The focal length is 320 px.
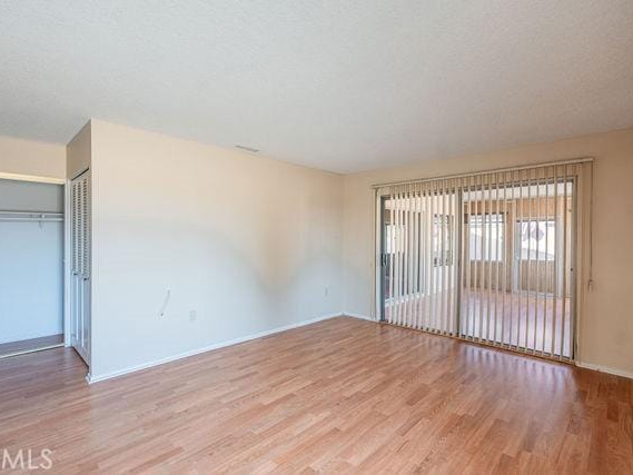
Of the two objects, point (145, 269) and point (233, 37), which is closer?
point (233, 37)

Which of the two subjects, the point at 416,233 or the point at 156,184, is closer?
the point at 156,184

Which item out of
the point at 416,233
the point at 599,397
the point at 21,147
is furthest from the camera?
the point at 416,233

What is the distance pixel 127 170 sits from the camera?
10.5 feet

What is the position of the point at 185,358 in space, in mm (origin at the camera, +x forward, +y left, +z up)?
(3589, 1518, -1394)

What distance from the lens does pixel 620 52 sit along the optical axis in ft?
6.52

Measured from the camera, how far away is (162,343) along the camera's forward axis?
136 inches

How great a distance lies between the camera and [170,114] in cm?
291

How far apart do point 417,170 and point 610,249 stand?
2.40 m

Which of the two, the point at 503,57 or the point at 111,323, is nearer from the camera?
the point at 503,57

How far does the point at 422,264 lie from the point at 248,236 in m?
2.60

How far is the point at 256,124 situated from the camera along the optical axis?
3185 mm

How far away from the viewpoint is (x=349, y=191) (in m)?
5.78

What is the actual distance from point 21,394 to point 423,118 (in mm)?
4430

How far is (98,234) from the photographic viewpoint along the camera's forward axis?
3.00 metres

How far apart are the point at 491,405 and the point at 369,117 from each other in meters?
2.74

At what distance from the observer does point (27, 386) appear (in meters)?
2.86

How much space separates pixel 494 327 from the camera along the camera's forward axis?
4.16 metres

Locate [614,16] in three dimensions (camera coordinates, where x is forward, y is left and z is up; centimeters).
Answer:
(166, -150, 112)

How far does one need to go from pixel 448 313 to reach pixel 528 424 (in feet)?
7.17

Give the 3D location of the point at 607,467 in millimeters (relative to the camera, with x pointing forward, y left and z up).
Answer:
(2004, -1774, -1404)

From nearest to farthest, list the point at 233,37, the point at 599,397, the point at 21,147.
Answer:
the point at 233,37 < the point at 599,397 < the point at 21,147

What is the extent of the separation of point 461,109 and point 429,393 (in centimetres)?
255
